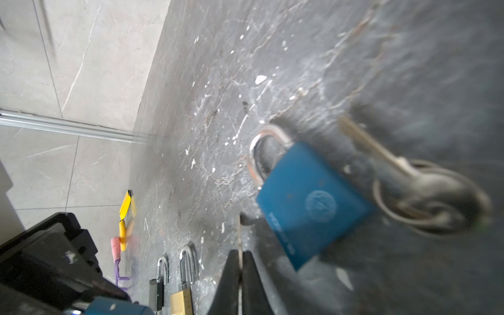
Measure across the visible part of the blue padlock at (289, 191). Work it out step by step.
True size ≈ 3.5 cm
Opposite edges: (264, 213), (325, 161)
Apparent size = √((325 − 264)² + (213 − 161)²) = 80 px
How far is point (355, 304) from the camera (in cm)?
6.2
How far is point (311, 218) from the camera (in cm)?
6.3
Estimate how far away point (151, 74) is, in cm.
45.4
